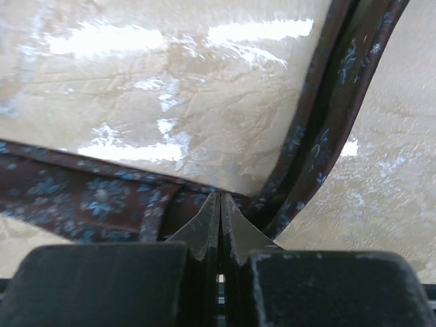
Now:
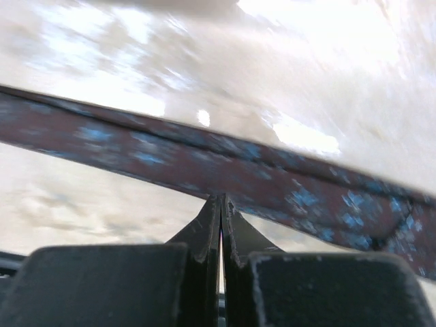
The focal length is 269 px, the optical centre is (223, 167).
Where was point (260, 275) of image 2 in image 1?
on the gripper
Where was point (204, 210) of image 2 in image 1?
on the gripper
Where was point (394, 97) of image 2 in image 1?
out of view
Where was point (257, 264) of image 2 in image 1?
on the gripper
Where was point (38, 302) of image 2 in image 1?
on the gripper
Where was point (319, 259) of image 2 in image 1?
on the gripper
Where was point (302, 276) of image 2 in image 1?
on the gripper
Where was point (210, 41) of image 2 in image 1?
out of view
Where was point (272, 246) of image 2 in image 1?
on the gripper
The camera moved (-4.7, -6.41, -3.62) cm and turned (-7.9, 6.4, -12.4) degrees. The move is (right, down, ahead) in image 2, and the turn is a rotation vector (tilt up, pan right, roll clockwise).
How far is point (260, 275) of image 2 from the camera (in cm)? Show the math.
Match in image 1: it moves with the camera, so can't triangulate
Depth by eye ≈ 3.4 cm
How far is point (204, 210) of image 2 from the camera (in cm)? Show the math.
Match in image 1: it moves with the camera, so can't triangulate
Depth by eye ≈ 11.9 cm
